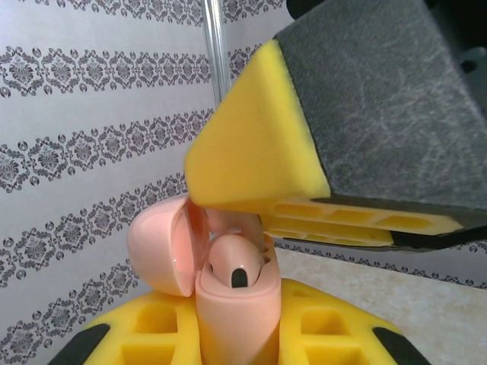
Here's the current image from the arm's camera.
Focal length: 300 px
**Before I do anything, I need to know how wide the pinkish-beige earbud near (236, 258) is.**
Best guess: 1.3 centimetres.

